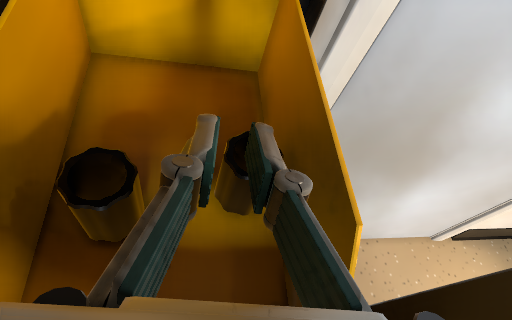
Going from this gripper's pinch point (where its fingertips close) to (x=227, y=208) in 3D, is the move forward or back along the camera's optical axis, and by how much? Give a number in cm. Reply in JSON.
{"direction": "forward", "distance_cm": 6.0}

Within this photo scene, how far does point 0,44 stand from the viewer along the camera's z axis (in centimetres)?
14.8

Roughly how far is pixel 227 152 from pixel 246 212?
0.058 metres

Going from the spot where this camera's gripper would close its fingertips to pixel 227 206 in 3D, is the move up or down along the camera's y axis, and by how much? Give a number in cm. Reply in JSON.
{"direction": "down", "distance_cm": 4.1}

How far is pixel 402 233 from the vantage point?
1174 millimetres

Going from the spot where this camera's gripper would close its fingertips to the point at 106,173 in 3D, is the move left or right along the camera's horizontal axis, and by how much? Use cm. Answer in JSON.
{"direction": "left", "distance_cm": 8.4}

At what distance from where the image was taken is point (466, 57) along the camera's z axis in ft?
1.400

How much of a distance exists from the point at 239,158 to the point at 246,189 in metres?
0.036

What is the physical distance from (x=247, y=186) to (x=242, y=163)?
0.043 metres

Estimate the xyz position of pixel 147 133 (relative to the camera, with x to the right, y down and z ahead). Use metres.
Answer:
(-0.092, -0.023, 0.259)

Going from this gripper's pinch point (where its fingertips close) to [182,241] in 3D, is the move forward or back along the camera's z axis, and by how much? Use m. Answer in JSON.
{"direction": "forward", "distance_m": 0.046}

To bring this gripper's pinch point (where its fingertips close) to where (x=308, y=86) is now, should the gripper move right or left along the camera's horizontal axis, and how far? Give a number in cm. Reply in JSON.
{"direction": "right", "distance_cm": 4.6}

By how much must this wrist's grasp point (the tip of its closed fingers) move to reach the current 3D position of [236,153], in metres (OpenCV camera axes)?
(-0.001, 0.001, 0.051)

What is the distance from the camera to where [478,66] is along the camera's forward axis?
1.457 ft

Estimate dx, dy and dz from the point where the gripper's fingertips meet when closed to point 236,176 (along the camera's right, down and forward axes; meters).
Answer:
(0.001, 0.016, 0.021)

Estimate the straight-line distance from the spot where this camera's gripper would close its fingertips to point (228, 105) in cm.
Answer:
13.4

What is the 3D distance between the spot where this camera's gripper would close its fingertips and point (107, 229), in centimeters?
9.2

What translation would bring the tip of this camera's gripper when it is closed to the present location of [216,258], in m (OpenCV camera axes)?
(-0.015, 0.076, 0.045)

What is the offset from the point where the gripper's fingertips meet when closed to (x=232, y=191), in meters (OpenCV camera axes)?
(-0.003, 0.027, 0.037)

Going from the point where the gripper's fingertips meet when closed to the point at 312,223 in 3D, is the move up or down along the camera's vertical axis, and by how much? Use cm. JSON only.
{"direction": "down", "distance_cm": 2.8}
